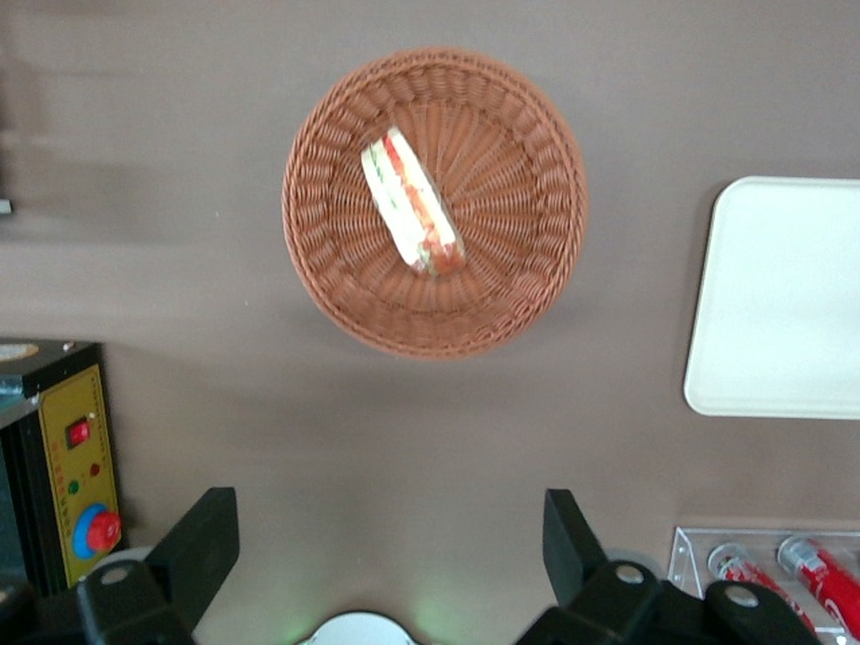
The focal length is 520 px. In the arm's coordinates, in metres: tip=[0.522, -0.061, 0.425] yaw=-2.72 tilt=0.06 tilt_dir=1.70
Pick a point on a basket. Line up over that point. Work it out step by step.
Basket: pixel (518, 270)
Going straight down, the gripper lands at: (426, 294)
Error right in the picture ≈ 0.097 m
Error up in the picture ≈ 0.026 m
Picture right, in the arm's axes = (cos(yaw), sin(yaw)) = (cos(-2.72), sin(-2.72)) = (-0.912, -0.409)
Picture up, in the arm's axes = (-sin(yaw), cos(yaw)) = (0.409, -0.912)
Move = error right · picture right + error up · picture up = 0.097 · (-0.912, -0.409) + 0.026 · (0.409, -0.912) = (-0.078, -0.063) m
New position = tip + move = (0.522, -0.061) + (-0.078, -0.063) = (0.444, -0.124) m
Length of the move = √((-0.078)² + (-0.063)²) = 0.100 m
Lined up to begin with (within 0.02 m)? 0.100 ≥ 0.02, so no
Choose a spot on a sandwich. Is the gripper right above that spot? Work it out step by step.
Sandwich: pixel (410, 202)
Going straight down, the gripper lands at: (426, 294)
Error right in the picture ≈ -0.011 m
Error up in the picture ≈ 0.096 m
Picture right, in the arm's axes = (cos(yaw), sin(yaw)) = (cos(-2.72), sin(-2.72)) = (-0.912, -0.409)
Picture up, in the arm's axes = (-sin(yaw), cos(yaw)) = (0.409, -0.912)
Move = error right · picture right + error up · picture up = -0.011 · (-0.912, -0.409) + 0.096 · (0.409, -0.912) = (0.049, -0.083) m
New position = tip + move = (0.522, -0.061) + (0.049, -0.083) = (0.571, -0.144) m
Length of the move = √(0.049² + (-0.083)²) = 0.096 m
Lined up (within 0.02 m)? 0.096 ≥ 0.02, so no
